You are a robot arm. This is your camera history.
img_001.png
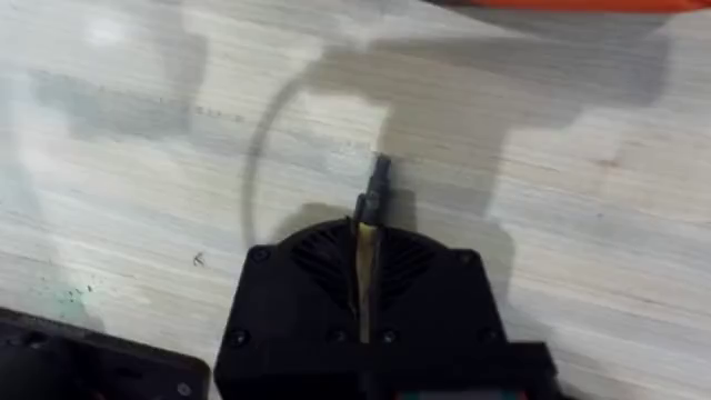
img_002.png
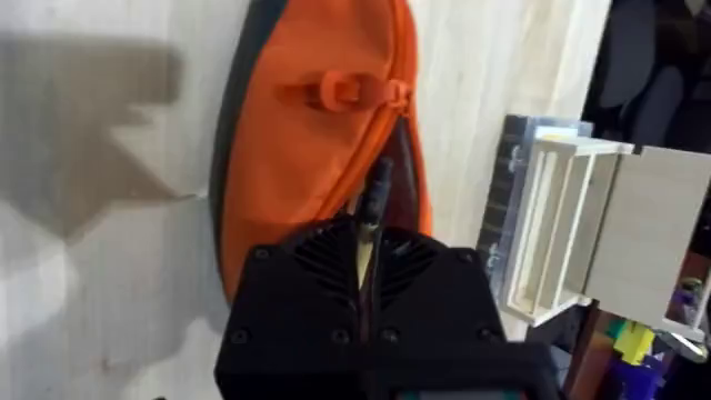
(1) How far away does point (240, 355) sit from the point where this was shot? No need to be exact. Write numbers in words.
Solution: One hundred twenty-one millimetres.
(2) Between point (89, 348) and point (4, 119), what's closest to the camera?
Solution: Point (4, 119).
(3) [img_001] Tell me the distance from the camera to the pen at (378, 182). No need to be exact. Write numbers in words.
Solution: Two hundred one millimetres.
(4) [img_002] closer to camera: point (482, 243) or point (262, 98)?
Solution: Point (262, 98).
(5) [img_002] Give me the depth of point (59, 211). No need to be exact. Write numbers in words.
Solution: One hundred ninety-five millimetres.
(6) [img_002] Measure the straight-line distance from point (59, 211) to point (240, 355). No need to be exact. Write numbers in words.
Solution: One hundred thirty-eight millimetres.
